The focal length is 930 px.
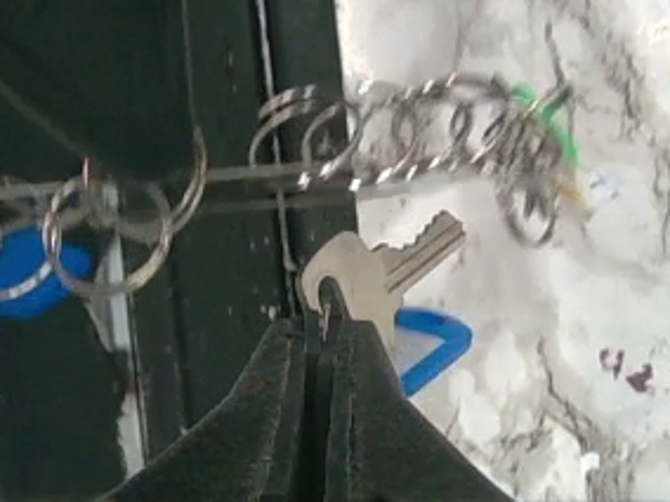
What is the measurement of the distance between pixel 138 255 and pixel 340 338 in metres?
0.24

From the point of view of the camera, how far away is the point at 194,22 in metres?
0.35

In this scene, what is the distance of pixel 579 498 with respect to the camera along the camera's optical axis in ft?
1.05

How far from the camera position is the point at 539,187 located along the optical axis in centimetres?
32.1

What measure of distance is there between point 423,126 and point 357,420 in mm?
243

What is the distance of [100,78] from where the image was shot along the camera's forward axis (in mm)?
140

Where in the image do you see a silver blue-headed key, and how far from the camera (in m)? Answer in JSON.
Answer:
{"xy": [369, 267], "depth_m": 0.160}

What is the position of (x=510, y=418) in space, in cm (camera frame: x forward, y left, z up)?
(32.5, -6.2, -5.9)

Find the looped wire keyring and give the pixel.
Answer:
[222,180]

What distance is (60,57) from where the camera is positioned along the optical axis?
0.445ft

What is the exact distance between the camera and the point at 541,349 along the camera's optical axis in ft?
1.06

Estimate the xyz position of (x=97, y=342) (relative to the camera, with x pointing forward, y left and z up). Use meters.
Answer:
(0.361, 0.091, -0.035)

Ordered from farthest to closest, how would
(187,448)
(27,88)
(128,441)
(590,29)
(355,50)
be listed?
1. (128,441)
2. (355,50)
3. (590,29)
4. (27,88)
5. (187,448)

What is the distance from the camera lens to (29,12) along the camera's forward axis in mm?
131

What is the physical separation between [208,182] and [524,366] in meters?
0.14

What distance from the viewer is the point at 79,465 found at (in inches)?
14.31

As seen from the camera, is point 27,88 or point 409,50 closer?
point 27,88

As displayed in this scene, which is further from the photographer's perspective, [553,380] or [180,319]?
[180,319]

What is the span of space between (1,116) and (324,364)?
29.2 cm
